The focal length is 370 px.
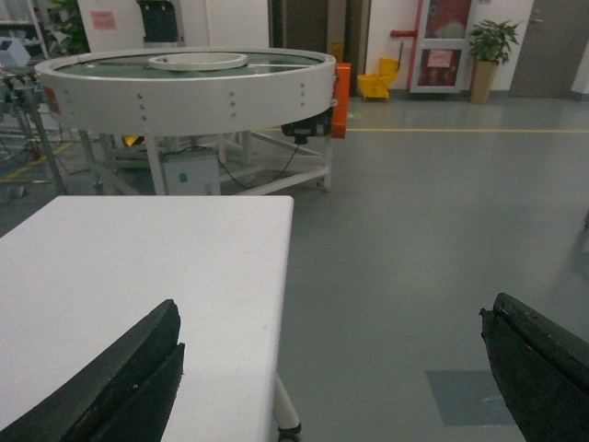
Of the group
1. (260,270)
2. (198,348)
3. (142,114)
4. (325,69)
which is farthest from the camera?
(325,69)

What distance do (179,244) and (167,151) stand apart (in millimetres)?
1388

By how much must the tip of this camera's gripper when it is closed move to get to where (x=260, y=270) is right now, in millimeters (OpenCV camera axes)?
(-69, 38, 445)

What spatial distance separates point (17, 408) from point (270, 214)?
44.3 centimetres

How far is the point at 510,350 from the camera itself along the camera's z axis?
0.093 meters

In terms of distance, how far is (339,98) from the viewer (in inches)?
85.44

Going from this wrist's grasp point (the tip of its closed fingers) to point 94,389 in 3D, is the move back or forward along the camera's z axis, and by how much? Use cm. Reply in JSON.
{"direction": "back", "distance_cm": 3.3}

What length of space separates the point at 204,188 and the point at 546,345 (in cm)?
185.0

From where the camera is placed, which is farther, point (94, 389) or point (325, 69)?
point (325, 69)

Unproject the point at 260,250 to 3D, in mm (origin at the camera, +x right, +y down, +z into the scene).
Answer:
(-65, 35, 588)

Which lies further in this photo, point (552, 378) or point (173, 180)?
point (173, 180)

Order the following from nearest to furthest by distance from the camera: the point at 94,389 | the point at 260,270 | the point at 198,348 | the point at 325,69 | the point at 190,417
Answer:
1. the point at 94,389
2. the point at 190,417
3. the point at 198,348
4. the point at 260,270
5. the point at 325,69

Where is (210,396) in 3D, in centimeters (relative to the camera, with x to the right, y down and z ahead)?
(-8.9, 16.3, 35.9)

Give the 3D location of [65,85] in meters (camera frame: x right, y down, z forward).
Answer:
(-1.034, -0.629, 1.618)

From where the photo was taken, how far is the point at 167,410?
94 millimetres

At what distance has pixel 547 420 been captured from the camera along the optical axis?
8.2 cm

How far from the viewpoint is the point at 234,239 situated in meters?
0.616

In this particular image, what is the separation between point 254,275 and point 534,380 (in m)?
0.467

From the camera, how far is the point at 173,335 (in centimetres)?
9.6

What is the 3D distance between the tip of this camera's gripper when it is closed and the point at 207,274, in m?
0.464

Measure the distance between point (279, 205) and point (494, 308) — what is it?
62.9 cm

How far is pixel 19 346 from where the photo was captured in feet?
1.383

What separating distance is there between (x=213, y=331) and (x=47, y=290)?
0.851 ft

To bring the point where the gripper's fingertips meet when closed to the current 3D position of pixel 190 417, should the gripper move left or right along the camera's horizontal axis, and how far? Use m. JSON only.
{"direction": "left", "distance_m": 0.112}

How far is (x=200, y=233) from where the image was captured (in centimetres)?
63.6

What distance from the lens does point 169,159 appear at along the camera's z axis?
1729 mm

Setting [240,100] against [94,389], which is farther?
[240,100]
